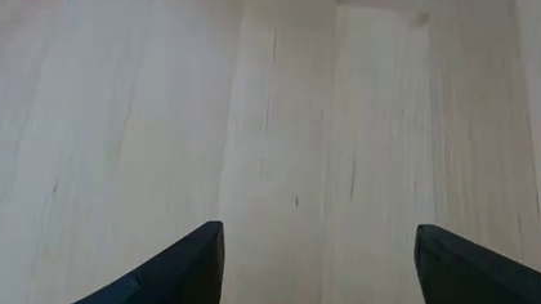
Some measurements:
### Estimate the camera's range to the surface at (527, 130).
Looks like 7.6 inches.

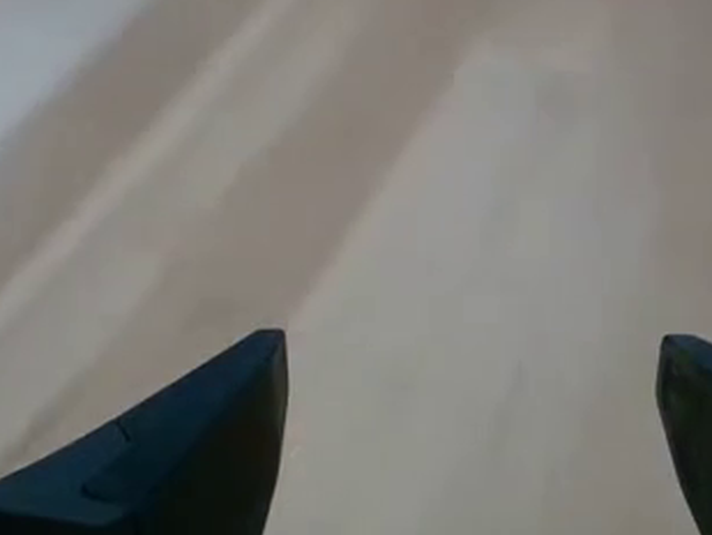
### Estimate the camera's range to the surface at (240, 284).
Looks like 9.9 inches.

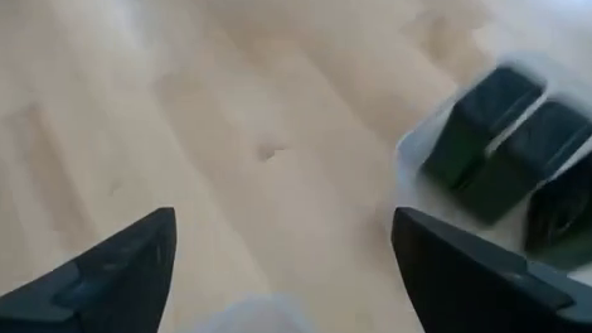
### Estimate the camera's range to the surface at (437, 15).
Looks like 16.1 inches.

